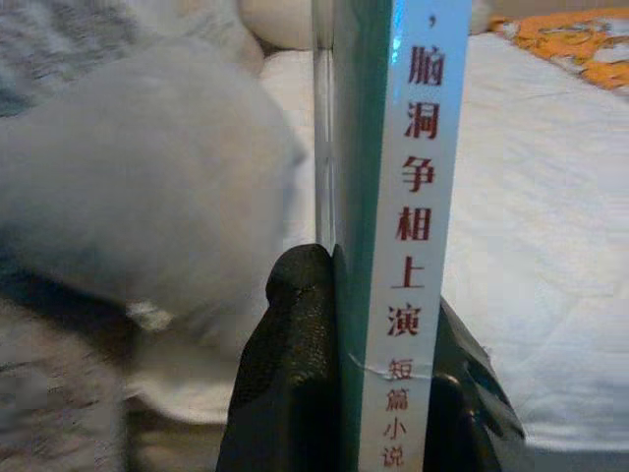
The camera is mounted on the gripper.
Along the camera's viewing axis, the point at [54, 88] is 13.7 in out.
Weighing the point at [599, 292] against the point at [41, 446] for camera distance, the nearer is the point at [41, 446].
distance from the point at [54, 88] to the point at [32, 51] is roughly 1.2 in
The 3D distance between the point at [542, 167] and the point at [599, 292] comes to 9.8 in.
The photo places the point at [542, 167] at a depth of 22.9 in.
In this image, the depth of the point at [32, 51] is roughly 13.1 in.
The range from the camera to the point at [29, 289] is 11.1 in.
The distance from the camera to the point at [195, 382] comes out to 13.7 in.
